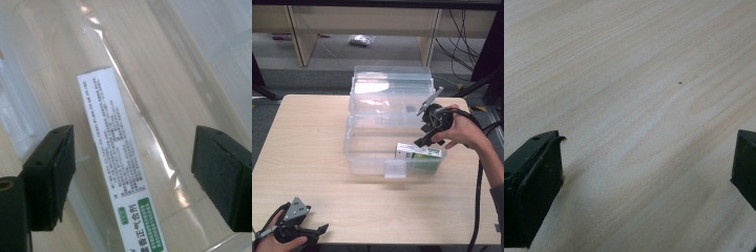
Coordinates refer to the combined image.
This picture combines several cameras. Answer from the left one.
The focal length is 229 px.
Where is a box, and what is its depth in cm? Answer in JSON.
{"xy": [116, 157], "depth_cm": 15.4}
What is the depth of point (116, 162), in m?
0.154
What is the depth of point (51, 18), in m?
0.274
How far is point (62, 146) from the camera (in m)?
0.084
